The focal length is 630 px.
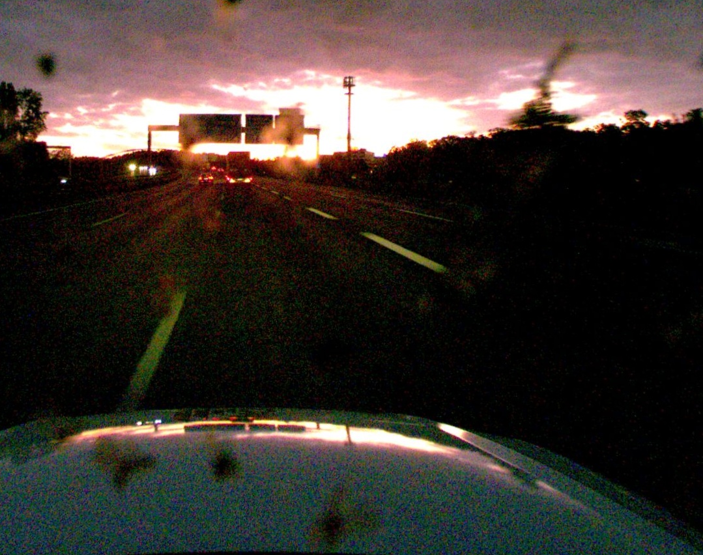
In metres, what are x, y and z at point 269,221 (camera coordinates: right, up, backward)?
(-2.58, 1.65, -19.69)

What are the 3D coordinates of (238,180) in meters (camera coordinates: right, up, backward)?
(-12.62, 10.49, -69.88)

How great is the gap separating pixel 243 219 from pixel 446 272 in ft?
38.4

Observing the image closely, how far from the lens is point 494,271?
10.3m

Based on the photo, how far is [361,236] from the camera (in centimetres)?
1514

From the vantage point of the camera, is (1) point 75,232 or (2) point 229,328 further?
(1) point 75,232

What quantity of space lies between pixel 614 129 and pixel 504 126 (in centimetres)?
548

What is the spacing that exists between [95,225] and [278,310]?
42.3 ft

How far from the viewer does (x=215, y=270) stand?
9.82 m

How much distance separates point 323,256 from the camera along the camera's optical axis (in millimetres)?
11608

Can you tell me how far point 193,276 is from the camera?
9231 mm

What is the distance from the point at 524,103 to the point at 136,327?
34.3 m

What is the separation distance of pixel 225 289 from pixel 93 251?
5222 mm

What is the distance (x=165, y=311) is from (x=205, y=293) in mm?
1122

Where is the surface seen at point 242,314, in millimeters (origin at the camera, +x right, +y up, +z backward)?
(-1189, -408, -6866)

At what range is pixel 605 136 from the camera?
35650 millimetres

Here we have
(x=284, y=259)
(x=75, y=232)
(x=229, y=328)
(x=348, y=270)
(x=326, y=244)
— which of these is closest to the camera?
(x=229, y=328)

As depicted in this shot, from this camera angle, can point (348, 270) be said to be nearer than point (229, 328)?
No

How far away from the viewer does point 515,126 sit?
123 ft

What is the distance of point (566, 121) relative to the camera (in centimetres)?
3634

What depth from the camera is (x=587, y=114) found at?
37.4 meters

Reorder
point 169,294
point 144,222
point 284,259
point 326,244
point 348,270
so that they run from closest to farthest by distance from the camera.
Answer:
point 169,294 → point 348,270 → point 284,259 → point 326,244 → point 144,222

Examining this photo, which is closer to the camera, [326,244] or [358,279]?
[358,279]
